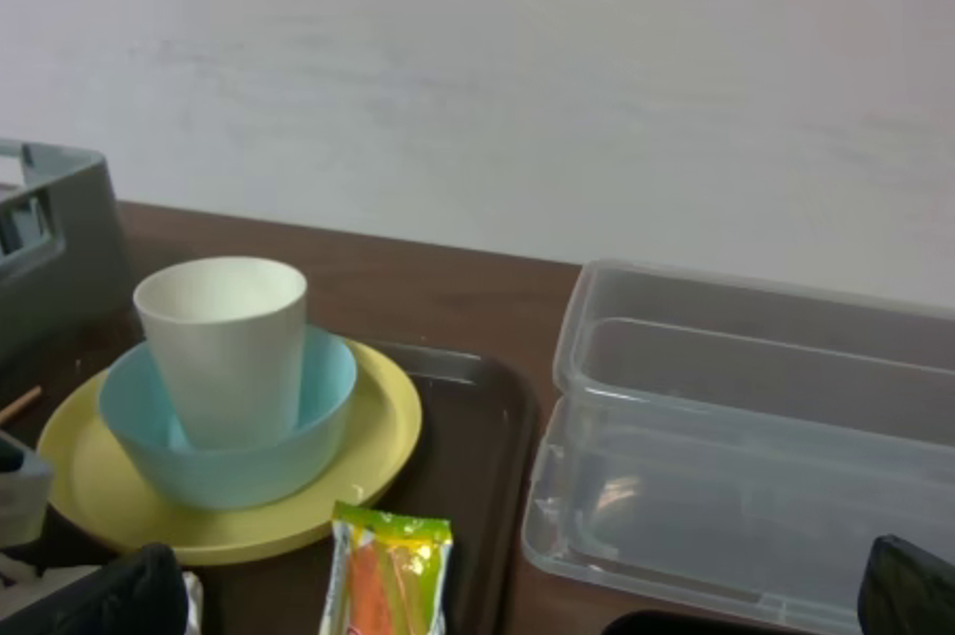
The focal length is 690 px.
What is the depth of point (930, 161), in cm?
51.7
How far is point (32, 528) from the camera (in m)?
0.202
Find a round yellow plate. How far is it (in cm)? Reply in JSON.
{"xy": [102, 498], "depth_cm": 31.3}
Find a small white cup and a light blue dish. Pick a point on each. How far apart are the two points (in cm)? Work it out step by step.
Small white cup: pixel (221, 303), depth ≈ 33.7 cm
Light blue dish: pixel (210, 479), depth ≈ 30.2 cm
Offset in the image plane ≈ 8.0 cm
Depth offset = 33.7 - 30.2 = 3.5 cm
Distance = sqrt(offset in the image plane^2 + depth offset^2) = sqrt(8.0^2 + 3.5^2) = 8.7 cm
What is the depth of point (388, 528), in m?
0.289
